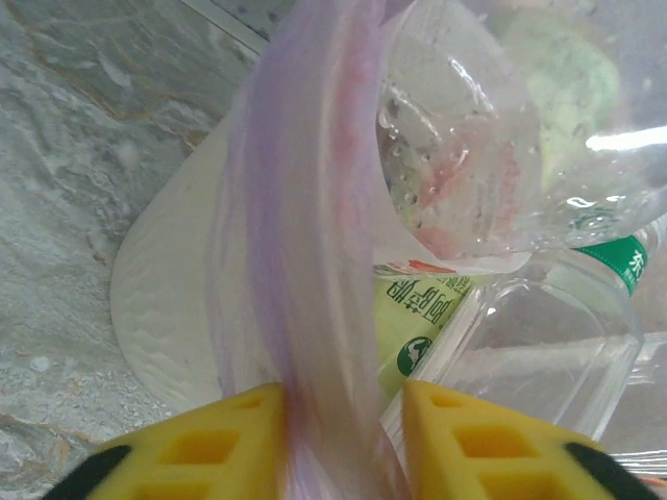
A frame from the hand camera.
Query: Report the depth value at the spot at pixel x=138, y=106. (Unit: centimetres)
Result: Close to 34.8 cm.
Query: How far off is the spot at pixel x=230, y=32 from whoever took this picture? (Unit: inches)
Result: Approximately 16.6 in.
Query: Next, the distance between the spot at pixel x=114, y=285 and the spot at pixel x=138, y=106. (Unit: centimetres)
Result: Approximately 15.7 cm.
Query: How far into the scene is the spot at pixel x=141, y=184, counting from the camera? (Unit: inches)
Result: It's roughly 13.4 in from the lens.
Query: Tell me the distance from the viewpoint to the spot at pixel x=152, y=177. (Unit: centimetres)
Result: Close to 34.8 cm.
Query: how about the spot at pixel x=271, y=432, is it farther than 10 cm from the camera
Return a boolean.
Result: false
